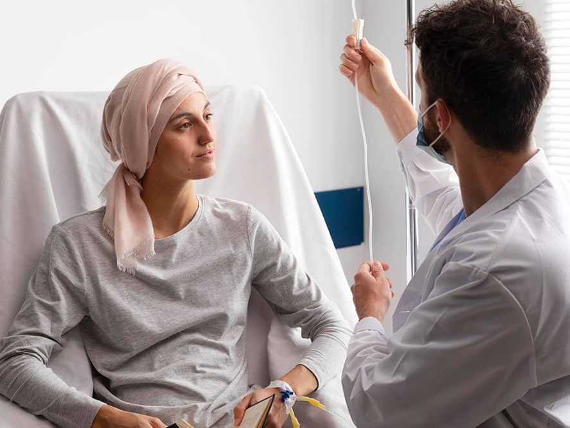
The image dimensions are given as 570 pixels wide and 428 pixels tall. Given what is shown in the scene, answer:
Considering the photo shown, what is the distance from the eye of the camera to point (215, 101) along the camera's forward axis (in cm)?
207

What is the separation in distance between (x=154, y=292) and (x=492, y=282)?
34.6 inches

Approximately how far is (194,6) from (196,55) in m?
0.17

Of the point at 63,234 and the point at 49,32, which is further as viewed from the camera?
the point at 49,32

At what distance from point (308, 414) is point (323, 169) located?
1525mm

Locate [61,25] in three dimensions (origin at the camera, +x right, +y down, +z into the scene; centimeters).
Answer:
(-70, -59, 235)

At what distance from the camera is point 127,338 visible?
5.51 feet

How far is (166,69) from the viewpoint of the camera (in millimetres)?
1731

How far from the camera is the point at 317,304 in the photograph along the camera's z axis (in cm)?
185

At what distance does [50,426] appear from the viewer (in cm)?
156

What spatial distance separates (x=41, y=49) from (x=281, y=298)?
113 cm

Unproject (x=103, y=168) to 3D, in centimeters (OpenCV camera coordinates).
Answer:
(-47, -12, 194)

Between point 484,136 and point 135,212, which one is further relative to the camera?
point 135,212

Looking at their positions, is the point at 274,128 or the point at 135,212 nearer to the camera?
the point at 135,212

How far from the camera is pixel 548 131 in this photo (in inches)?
102

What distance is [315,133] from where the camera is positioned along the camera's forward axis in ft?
10.0

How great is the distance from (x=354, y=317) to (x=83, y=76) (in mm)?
1174

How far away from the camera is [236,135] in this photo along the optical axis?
209cm

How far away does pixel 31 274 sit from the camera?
177cm

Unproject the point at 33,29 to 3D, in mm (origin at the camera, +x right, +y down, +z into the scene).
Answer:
(-768, -562, 2303)

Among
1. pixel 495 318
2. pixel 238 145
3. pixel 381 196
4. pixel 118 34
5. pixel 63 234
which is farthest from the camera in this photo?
pixel 381 196

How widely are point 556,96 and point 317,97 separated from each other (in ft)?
3.07

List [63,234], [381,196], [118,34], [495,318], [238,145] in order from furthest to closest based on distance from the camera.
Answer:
[381,196]
[118,34]
[238,145]
[63,234]
[495,318]
